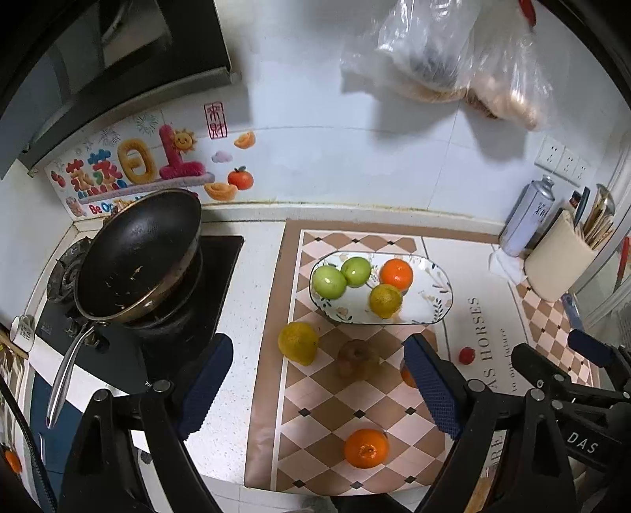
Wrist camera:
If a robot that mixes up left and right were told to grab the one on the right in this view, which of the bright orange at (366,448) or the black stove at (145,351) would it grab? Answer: the black stove
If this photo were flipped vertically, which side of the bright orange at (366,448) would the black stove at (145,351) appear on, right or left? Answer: left
